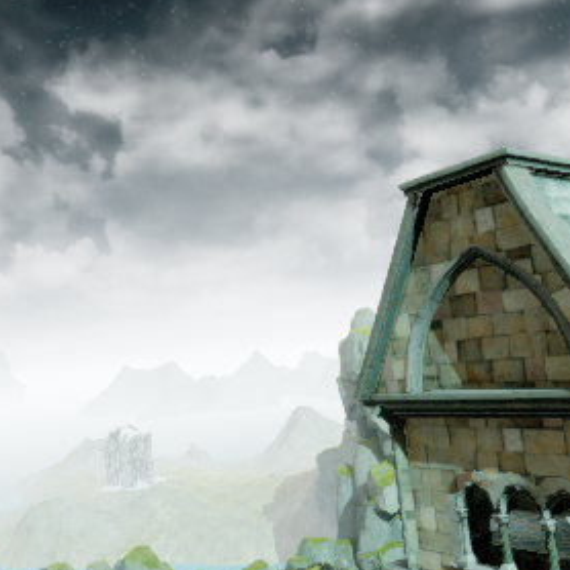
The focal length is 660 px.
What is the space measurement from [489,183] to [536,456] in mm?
5267

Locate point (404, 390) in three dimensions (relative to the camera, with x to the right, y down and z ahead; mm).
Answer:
(2604, 2364, 14595)

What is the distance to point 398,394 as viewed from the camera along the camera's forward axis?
1457 cm

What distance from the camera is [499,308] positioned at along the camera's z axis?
43.3ft

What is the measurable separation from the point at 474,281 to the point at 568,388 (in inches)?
113

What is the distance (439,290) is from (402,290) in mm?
894

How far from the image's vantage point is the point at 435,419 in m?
14.4

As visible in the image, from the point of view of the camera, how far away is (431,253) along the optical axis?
1404 centimetres

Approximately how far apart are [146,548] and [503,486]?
5527 cm

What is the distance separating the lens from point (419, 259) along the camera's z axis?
14283 mm

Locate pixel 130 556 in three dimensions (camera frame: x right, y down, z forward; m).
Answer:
(-14.75, 25.78, 59.83)

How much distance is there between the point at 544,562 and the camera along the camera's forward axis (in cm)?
1511

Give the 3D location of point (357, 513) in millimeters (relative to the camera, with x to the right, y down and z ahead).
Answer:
(6786, 21911, 62036)

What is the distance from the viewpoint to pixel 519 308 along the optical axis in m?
12.9

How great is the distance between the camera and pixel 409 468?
14955 millimetres

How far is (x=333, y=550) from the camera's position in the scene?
5908 cm
